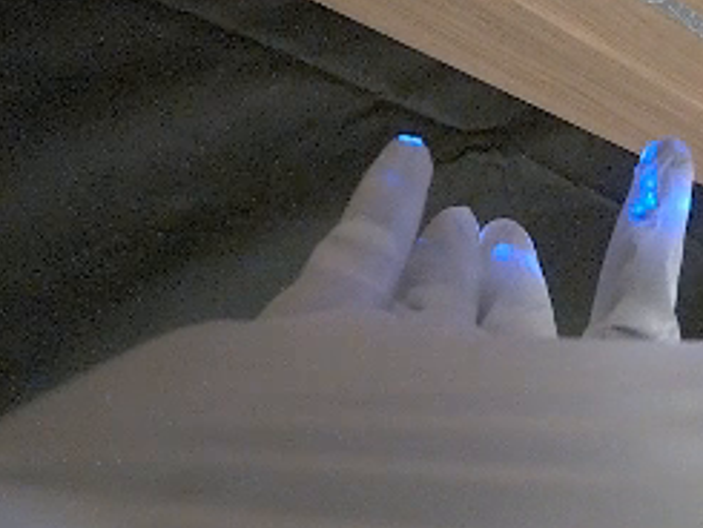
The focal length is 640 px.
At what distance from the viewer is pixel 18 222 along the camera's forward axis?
58.8cm

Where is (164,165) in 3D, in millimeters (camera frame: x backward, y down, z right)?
(-604, -74, -138)

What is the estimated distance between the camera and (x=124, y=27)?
0.601 meters

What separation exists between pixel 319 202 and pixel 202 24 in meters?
0.161

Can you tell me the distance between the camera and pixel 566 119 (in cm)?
68.2

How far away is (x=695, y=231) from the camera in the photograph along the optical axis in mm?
749

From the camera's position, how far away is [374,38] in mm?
634

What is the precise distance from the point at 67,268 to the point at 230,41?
0.209 m

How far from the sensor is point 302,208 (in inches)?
24.63

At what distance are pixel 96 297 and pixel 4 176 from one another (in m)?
0.099

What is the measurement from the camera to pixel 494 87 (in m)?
0.664

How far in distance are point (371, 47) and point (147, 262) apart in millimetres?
256

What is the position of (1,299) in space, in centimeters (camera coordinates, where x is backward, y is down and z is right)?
(-58.6, 2.5, -23.6)

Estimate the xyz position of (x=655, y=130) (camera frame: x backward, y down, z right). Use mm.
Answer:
(-628, -135, 319)

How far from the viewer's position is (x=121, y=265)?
1.968 feet

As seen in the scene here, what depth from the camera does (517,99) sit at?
0.671m
